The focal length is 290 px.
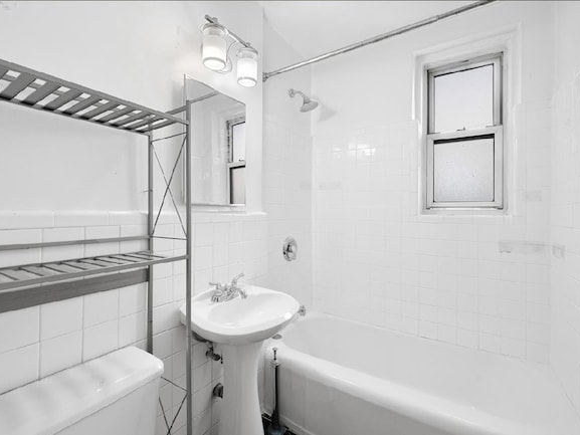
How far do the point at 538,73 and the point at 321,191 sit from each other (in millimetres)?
1439

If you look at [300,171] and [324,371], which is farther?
[300,171]

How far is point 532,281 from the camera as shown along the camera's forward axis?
5.44 feet

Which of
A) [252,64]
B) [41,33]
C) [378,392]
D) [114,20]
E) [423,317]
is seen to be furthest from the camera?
[423,317]

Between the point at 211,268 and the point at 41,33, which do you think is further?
the point at 211,268

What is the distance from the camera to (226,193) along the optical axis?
1.46 metres

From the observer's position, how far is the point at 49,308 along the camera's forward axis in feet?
2.69

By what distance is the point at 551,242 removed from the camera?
1.59 metres

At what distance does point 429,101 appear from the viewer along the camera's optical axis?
6.82ft

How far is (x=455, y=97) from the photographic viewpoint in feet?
6.67

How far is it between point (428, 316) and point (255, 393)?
4.14ft

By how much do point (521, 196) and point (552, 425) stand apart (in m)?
1.11

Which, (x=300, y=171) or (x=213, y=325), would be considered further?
(x=300, y=171)

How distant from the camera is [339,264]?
7.38ft

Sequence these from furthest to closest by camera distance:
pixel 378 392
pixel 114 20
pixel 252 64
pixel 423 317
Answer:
pixel 423 317, pixel 252 64, pixel 378 392, pixel 114 20

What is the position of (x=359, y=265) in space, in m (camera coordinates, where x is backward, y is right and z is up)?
(-2.17, 0.52, -0.36)

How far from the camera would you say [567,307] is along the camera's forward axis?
53.5 inches

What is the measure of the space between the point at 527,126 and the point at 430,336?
1.38m

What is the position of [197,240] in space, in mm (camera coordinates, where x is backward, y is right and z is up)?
(-1300, -429, -107)

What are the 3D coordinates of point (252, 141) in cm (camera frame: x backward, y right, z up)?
(-166, -22, 45)

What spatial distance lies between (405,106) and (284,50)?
0.94 metres

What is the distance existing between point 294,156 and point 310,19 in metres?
0.87

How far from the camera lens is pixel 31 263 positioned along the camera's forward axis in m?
0.78
